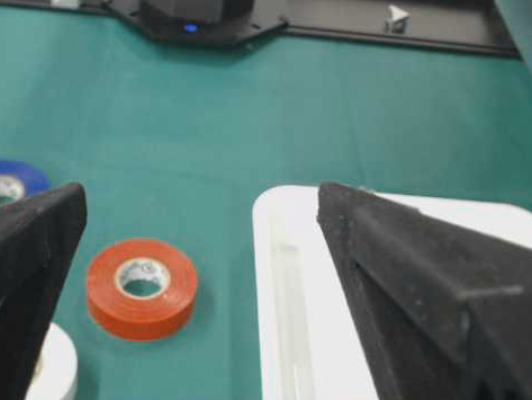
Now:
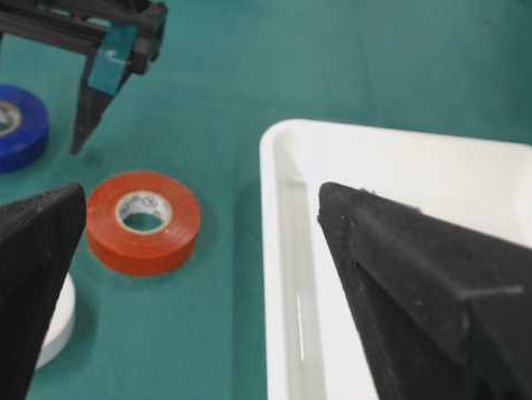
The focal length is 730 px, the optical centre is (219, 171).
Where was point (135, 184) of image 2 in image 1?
[135, 250]
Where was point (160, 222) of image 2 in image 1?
[158, 288]
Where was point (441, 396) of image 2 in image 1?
on the gripper
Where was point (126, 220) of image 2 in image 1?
[126, 286]
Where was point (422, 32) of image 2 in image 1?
[406, 100]
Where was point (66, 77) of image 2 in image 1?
[67, 150]
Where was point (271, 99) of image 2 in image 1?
[263, 167]
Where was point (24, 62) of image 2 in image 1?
[26, 138]
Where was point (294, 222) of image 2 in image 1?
[288, 285]
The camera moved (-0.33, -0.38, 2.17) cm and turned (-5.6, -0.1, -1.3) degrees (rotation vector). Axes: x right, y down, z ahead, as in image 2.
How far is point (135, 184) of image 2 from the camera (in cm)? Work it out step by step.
Match in image 1: (135, 250)
Lens distortion: small
With the camera's turn undone = (135, 250) rotated by (5.6, 0.1, 1.3) degrees = (136, 176)
Disparity in y = 176 - 184 = -8 px, too small to triangulate
Depth ~ 47.4 cm
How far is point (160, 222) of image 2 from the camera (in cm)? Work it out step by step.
Match in image 1: (158, 288)
Lens distortion: small
With the camera's turn undone = (158, 288) rotated by (5.6, 0.1, 1.3) degrees = (158, 214)
Disparity in y = 214 - 222 = -8 px, too small to triangulate
Depth ~ 47.5 cm
